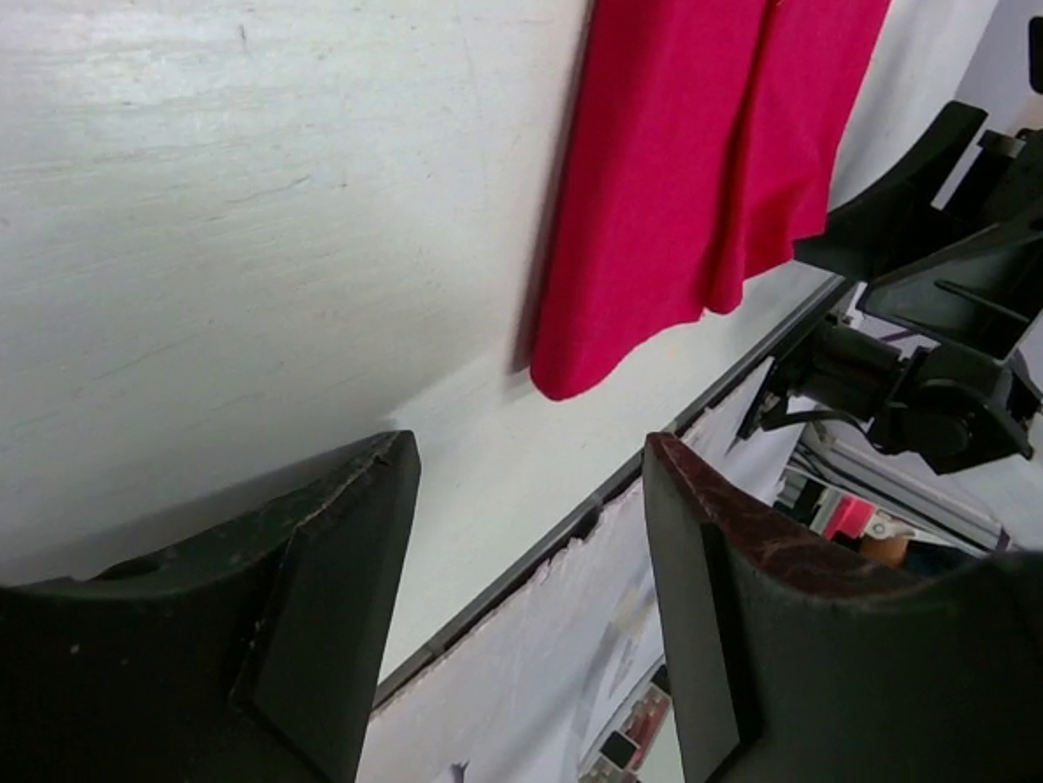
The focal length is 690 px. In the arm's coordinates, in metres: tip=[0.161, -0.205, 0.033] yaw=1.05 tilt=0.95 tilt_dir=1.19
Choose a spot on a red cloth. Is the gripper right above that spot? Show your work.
Red cloth: pixel (727, 50)
Where the gripper would land: (448, 402)
Error right in the picture ≈ 0.104 m
Error up in the picture ≈ 0.050 m
Picture right, in the arm's axes = (cos(yaw), sin(yaw)) = (cos(1.05), sin(1.05)) = (0.498, 0.867)
Picture up, in the arm's axes = (-sin(yaw), cos(yaw)) = (-0.867, 0.498)
Move = error right * picture right + error up * picture up = 0.104 * (0.498, 0.867) + 0.050 * (-0.867, 0.498) = (0.008, 0.115) m
New position = tip + move = (0.161, -0.205) + (0.008, 0.115) = (0.169, -0.090) m
Length of the move = sqrt(0.008^2 + 0.115^2) = 0.115 m
Lined up (within 0.02 m)? 0.115 >= 0.02, so no
